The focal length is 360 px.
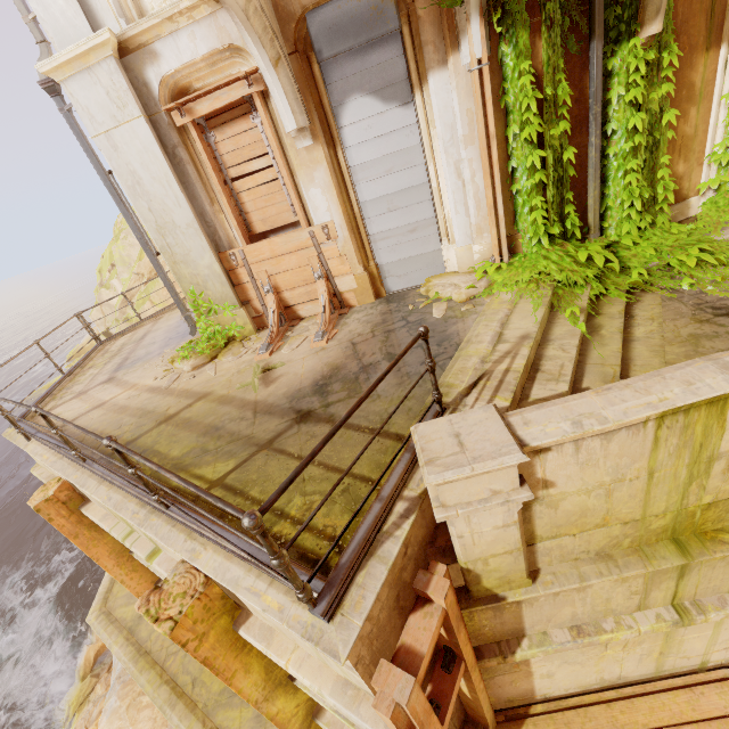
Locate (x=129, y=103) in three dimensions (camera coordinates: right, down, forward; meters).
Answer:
(-3.47, -3.86, 5.38)

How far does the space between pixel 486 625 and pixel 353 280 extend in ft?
17.5

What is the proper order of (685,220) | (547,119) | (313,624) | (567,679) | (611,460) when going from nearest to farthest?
(313,624)
(611,460)
(567,679)
(547,119)
(685,220)

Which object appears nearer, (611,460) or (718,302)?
(611,460)

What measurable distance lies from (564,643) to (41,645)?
721 inches

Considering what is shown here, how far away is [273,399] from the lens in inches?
194

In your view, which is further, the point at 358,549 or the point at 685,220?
the point at 685,220

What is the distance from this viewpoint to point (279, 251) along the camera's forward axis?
21.4ft

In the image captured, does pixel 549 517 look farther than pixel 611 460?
Yes

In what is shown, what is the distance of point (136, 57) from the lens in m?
5.28

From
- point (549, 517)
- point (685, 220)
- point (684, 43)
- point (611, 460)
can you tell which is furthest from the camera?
point (685, 220)

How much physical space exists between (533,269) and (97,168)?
725cm

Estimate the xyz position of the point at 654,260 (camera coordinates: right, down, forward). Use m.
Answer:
(4.50, -1.62, 5.66)

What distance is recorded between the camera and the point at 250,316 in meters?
7.31

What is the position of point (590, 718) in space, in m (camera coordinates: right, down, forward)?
(2.42, 3.78, 3.90)

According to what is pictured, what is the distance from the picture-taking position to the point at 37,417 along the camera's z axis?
704cm

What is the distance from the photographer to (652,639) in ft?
11.7

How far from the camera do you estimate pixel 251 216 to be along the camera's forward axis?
6.50 meters

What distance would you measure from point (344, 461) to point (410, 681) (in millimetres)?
1700

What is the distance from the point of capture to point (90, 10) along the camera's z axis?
505 cm

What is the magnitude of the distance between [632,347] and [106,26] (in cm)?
794

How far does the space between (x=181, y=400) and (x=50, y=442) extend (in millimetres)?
1752

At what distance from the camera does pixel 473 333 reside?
15.6 ft
